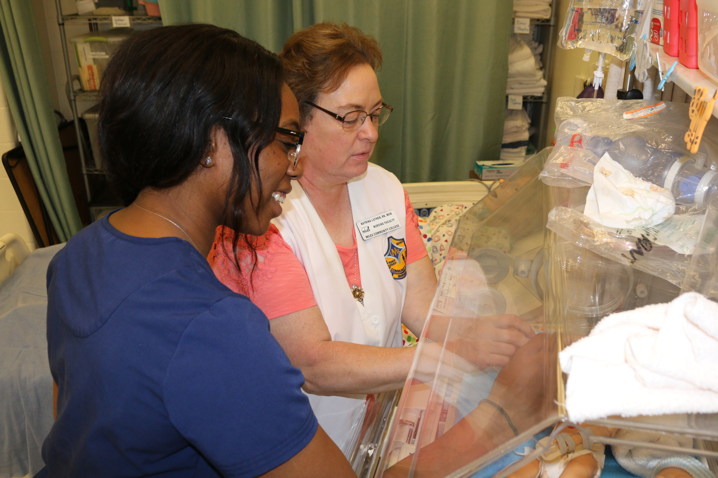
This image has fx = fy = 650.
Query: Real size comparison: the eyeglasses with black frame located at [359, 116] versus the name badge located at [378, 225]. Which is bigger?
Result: The eyeglasses with black frame
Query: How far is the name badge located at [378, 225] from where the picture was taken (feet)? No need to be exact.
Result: ~4 ft
